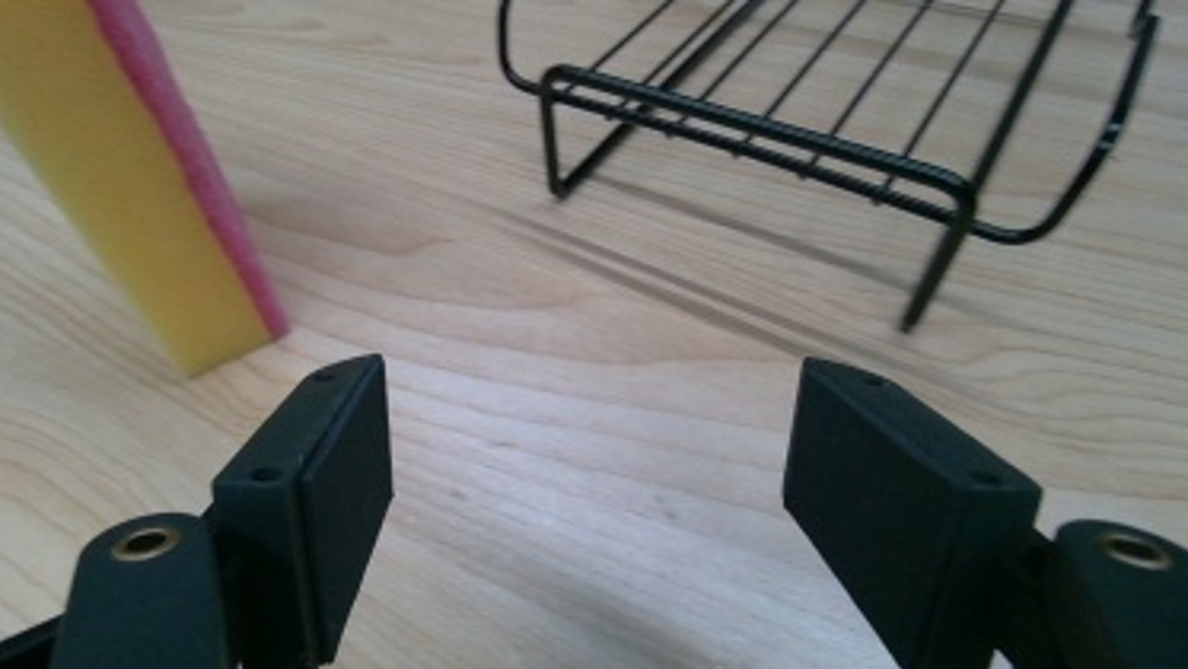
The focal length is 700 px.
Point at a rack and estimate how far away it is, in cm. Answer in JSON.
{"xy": [705, 39], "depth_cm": 26.5}
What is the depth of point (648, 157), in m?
0.23
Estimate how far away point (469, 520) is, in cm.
15.3
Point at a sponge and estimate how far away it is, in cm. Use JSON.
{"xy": [58, 58], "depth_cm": 12.2}
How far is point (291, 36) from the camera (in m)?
0.30
